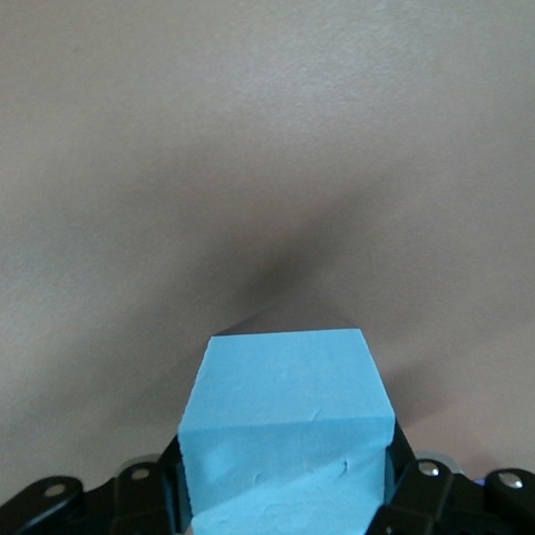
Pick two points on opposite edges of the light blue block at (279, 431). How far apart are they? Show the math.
True span ≈ 6.0 cm
Edge pixels: (178, 431), (392, 431)
Apparent span = 392 - 178 = 214 px
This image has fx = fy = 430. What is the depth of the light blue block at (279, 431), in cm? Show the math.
Depth = focal length * true span / apparent span = 430 * 6.0 / 214 = 12.1 cm
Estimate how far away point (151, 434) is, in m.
0.181
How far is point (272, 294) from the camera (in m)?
0.168
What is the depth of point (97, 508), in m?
0.105
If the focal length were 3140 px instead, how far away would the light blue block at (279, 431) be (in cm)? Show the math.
Depth = focal length * true span / apparent span = 3140 * 6.0 / 214 = 88.0 cm
